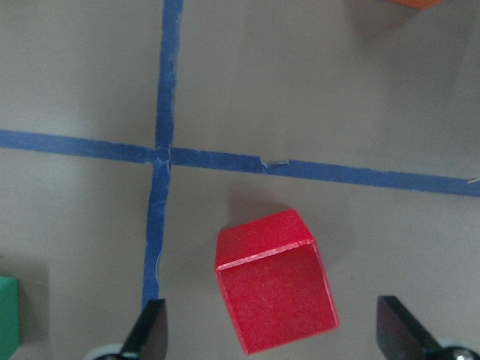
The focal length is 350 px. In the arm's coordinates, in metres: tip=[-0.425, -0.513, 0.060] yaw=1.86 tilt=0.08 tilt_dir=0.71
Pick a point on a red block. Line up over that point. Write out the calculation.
Red block: at (271, 274)
Going straight down, the gripper lands at: (268, 304)
Gap right in the image ≈ 0.001 m
Gap up in the image ≈ 0.014 m
Image right, in the arm's axes = (cos(yaw), sin(yaw)) = (cos(1.86), sin(1.86)) = (-0.285, 0.958)
Image up, in the arm's axes = (-sin(yaw), cos(yaw)) = (-0.958, -0.285)
Move = gap right × image right + gap up × image up = 0.001 × (-0.285, 0.958) + 0.014 × (-0.958, -0.285) = (-0.014, -0.003) m
Target = tip + move = (-0.425, -0.513) + (-0.014, -0.003) = (-0.439, -0.516) m
Length of the move = √((-0.014)² + (-0.003)²) = 0.014 m
Already lined up (within 0.02 m)? 0.014 < 0.02, so yes
